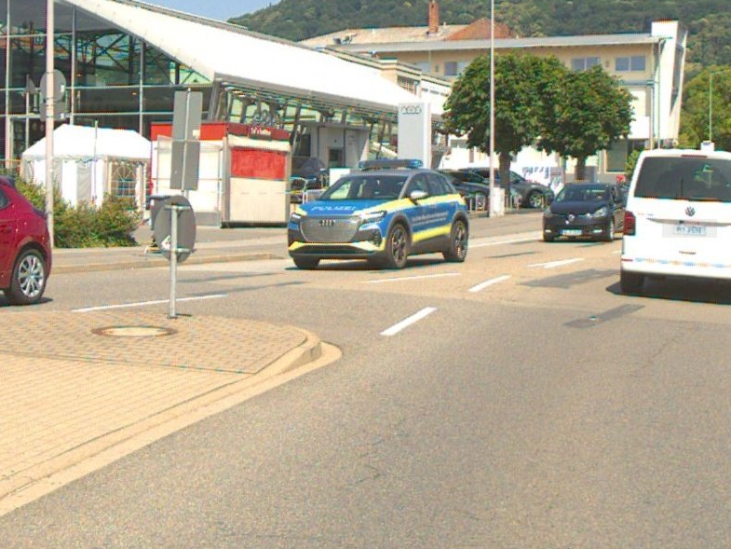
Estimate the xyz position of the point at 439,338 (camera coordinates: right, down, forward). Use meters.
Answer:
(0.70, 0.57, 14.43)

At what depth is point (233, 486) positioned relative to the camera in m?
7.72

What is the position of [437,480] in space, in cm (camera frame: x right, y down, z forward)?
(37, 102, 793)

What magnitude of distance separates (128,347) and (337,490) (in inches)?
192

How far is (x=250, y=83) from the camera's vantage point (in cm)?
5624

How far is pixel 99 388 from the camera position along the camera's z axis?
10.4 m

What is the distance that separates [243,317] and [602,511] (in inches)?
328

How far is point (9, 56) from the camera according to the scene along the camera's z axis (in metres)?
57.7

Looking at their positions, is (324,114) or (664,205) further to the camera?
(324,114)

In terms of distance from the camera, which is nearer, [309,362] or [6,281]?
[309,362]

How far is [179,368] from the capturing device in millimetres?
11525

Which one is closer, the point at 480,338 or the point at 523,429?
the point at 523,429

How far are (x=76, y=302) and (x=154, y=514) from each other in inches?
389

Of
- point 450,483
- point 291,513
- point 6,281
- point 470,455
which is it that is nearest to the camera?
point 291,513

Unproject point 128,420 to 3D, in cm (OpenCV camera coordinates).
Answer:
(-148, 87, 933)

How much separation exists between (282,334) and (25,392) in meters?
3.32

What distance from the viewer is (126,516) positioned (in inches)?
276

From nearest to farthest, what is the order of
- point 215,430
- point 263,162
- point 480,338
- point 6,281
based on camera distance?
point 215,430, point 480,338, point 6,281, point 263,162

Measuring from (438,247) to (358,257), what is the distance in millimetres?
2092

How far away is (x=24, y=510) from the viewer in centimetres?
703

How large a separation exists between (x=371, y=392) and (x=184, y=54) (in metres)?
44.5

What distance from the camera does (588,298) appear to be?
19930 mm

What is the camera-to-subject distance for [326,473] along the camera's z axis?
26.4 ft
